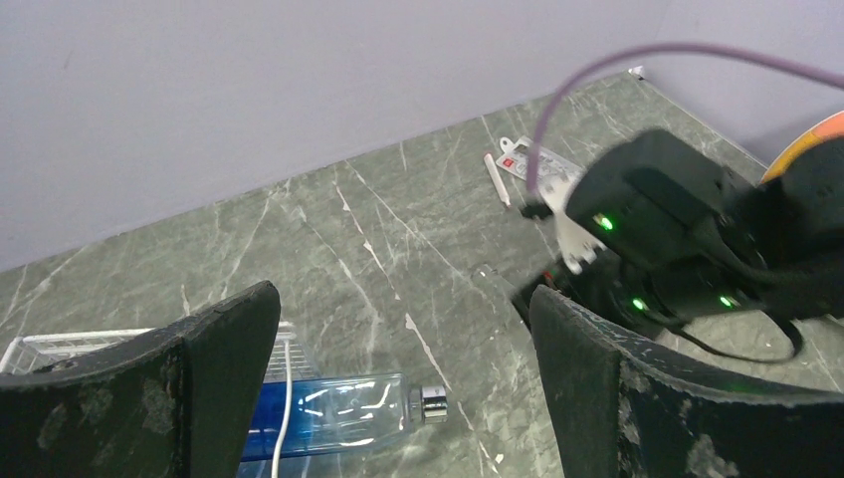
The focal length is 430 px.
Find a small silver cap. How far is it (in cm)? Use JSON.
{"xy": [429, 402], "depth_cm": 37.1}
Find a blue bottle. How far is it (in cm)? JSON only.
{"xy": [352, 413], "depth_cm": 35.3}
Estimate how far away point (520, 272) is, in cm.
52.7
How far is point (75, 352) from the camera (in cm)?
31.7
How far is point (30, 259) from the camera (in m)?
0.52
